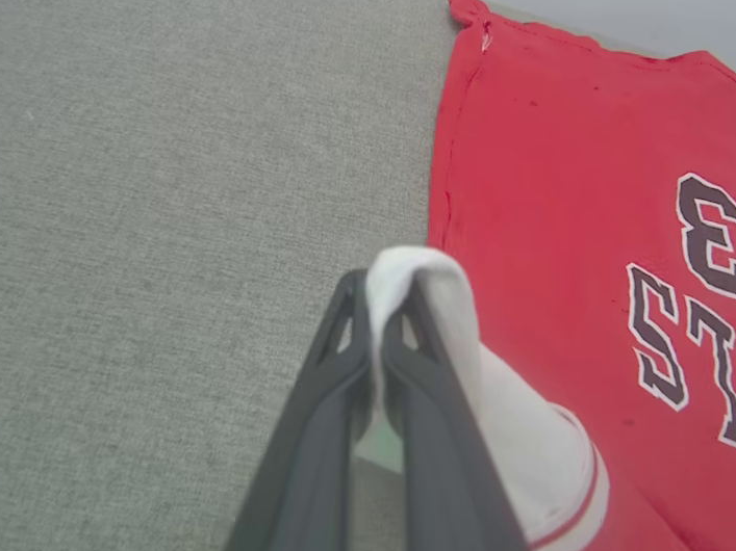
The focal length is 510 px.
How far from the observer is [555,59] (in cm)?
35.0

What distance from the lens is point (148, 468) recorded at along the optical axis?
17.1 cm

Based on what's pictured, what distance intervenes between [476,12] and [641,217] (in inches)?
7.94

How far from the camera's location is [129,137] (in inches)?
9.38

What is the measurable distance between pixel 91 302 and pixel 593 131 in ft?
0.923

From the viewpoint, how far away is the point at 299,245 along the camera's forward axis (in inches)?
8.72

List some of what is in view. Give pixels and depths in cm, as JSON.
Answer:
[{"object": "garment", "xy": [674, 306], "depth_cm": 23.6}]

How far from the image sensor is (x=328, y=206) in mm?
236

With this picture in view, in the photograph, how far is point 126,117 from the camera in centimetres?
24.5

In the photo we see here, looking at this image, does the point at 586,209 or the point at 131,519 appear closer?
the point at 131,519

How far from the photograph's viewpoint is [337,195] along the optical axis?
0.788 feet

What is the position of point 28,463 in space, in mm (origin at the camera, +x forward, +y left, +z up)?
(166, 106, -59)

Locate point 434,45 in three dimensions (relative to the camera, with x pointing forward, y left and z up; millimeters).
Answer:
(331, -44, 155)

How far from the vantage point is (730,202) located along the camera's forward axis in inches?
11.40

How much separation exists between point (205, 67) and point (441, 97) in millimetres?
133

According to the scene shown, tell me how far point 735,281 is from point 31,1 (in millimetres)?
416

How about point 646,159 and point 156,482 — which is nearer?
point 156,482

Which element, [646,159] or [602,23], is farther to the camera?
[602,23]
